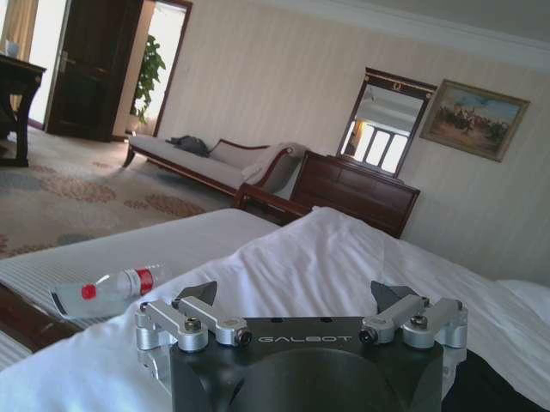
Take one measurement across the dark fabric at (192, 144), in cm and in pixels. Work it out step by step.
Actual size ~ 45.6 cm
Endpoints: (172, 137), (207, 150)
Size in pixels = sqrt((207 - 172)**2 + (150 - 137)**2) = 37 px
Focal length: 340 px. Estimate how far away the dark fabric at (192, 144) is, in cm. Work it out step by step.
Depth = focal length * actual size / size in pixels = 340 * 45.6 / 37 = 419.0 cm
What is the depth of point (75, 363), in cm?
36.8
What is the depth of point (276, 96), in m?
3.847
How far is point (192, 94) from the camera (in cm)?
416.7
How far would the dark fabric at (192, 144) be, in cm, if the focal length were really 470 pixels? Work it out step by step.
Depth = focal length * actual size / size in pixels = 470 * 45.6 / 37 = 579.2 cm
